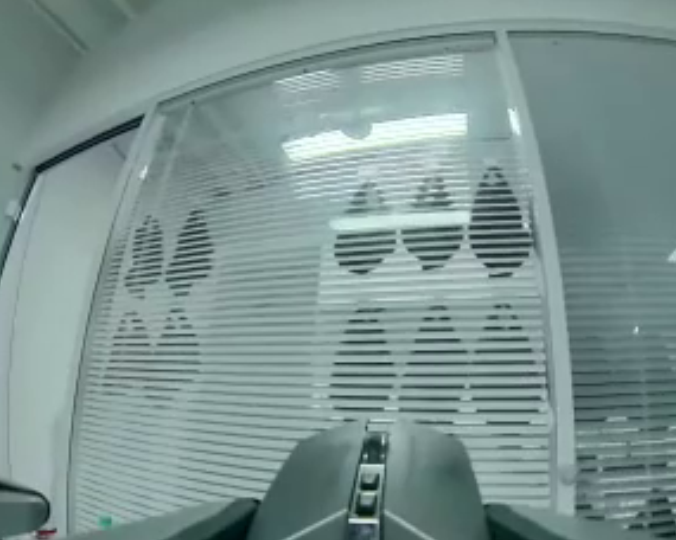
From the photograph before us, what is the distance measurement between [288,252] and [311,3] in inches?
41.32

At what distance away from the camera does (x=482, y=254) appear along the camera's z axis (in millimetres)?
731

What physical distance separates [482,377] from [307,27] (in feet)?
4.18

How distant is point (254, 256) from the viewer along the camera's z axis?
2.991 ft

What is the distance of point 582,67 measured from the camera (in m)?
0.82

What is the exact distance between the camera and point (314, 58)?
1098mm

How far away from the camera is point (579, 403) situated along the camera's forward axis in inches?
20.93

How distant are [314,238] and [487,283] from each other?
42.0cm

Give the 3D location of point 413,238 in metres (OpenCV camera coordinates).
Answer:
(0.170, -0.074, 0.798)

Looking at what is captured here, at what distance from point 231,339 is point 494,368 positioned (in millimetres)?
600

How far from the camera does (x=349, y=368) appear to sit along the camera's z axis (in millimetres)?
726

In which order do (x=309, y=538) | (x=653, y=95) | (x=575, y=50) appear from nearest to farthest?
(x=309, y=538), (x=653, y=95), (x=575, y=50)

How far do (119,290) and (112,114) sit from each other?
2.873ft

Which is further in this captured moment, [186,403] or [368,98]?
[368,98]

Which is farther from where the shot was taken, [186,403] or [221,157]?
[221,157]

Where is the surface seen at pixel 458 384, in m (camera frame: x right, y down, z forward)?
(0.233, 0.221, 0.641)

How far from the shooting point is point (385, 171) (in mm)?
889

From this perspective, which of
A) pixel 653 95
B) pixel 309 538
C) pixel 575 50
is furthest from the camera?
pixel 575 50

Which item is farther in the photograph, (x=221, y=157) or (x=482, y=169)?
(x=221, y=157)

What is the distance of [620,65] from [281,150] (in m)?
1.00

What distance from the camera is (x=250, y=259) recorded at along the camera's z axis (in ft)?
3.00

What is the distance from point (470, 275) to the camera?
72.2 centimetres

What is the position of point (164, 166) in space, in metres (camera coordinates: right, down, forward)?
(-0.583, -0.355, 1.166)
